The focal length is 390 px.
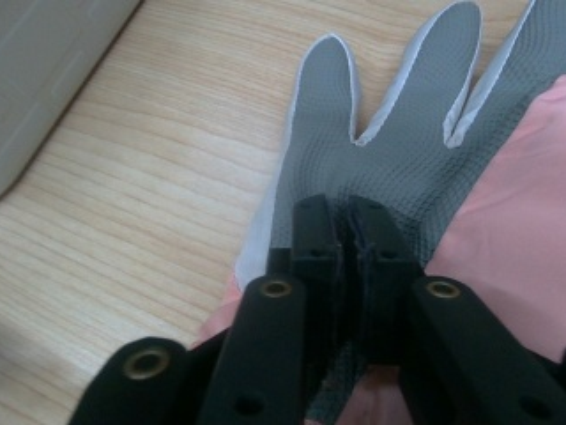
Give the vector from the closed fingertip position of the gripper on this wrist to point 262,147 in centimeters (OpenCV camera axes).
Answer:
(-2.1, -3.2, 4.2)

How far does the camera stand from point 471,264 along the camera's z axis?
0.088 metres

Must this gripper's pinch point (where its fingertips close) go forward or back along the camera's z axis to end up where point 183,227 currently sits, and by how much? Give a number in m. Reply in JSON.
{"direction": "forward", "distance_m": 0.035}

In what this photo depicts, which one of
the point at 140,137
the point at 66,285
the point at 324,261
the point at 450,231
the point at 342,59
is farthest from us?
the point at 140,137

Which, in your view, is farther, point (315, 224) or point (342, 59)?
point (342, 59)

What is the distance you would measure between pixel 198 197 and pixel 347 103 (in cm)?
7.0

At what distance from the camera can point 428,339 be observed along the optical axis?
5.9 centimetres

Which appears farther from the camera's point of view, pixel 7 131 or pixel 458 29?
pixel 7 131

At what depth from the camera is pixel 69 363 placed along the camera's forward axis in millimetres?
135

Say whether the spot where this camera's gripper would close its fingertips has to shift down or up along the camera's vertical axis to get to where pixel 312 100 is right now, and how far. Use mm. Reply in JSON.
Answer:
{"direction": "up", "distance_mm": 40}

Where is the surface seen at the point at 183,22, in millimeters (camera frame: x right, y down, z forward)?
(-50, -95, 193)

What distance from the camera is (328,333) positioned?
0.076 m

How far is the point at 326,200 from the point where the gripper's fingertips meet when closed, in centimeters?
2.0

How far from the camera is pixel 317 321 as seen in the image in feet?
0.244

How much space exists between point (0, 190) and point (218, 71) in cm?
10.6

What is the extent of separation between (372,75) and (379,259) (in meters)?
0.110

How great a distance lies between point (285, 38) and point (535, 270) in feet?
0.465

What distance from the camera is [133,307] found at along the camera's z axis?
5.45 inches

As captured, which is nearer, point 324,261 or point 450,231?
point 324,261

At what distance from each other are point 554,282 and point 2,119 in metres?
0.193

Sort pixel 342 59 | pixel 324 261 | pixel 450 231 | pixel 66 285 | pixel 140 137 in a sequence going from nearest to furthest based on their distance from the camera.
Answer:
pixel 324 261
pixel 450 231
pixel 342 59
pixel 66 285
pixel 140 137

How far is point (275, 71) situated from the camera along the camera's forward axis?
6.64 inches

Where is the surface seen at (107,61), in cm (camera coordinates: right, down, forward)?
(-8.7, -7.5, 19.2)

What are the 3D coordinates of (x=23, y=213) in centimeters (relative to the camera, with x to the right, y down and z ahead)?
(-10.9, 0.0, 16.5)

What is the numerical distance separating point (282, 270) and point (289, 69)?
0.377ft

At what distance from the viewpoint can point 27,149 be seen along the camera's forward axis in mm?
170

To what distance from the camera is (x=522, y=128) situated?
0.092 metres
